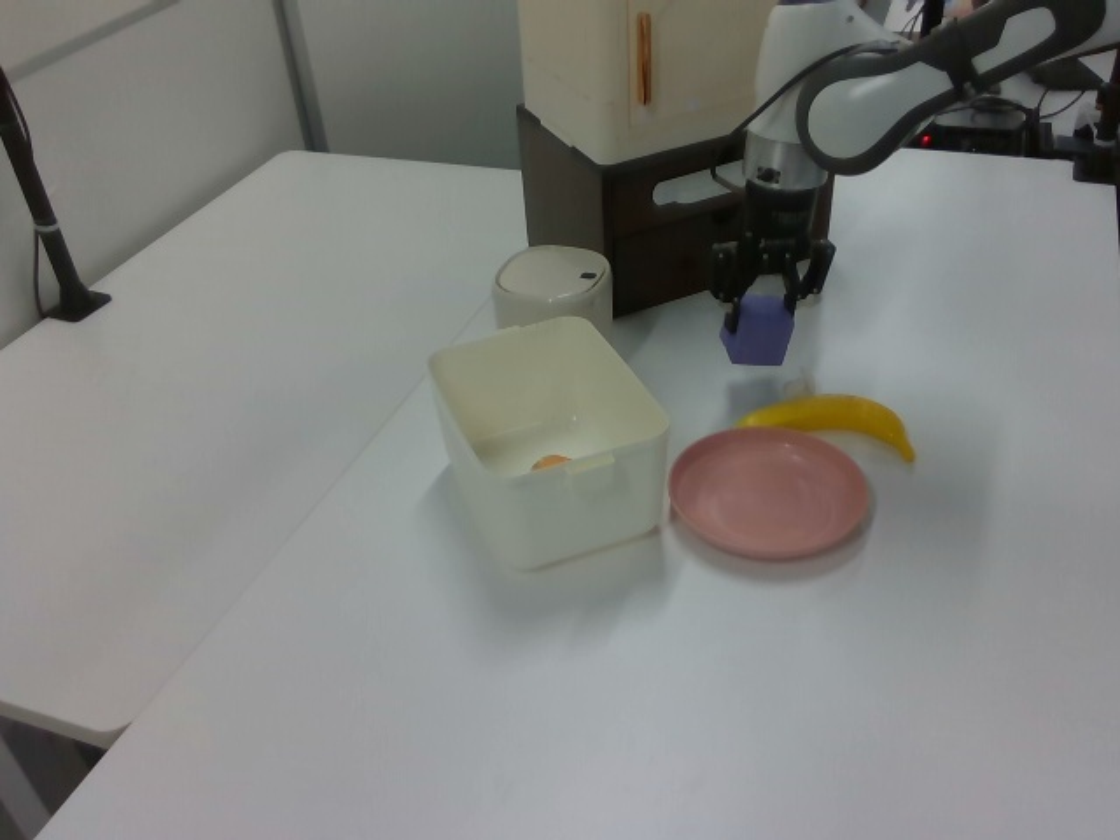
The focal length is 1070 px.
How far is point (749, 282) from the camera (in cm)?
115.7
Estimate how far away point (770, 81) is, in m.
1.04
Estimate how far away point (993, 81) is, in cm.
87.5
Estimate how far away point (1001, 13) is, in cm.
85.3
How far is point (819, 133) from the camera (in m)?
0.94
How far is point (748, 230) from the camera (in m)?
1.13
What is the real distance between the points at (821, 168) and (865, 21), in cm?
14.4
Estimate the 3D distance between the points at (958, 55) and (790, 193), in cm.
26.0
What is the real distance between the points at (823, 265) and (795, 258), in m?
0.04
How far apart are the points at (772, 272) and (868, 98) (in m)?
0.28
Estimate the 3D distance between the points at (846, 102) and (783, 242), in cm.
23.9
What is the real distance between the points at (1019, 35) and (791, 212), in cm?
29.3
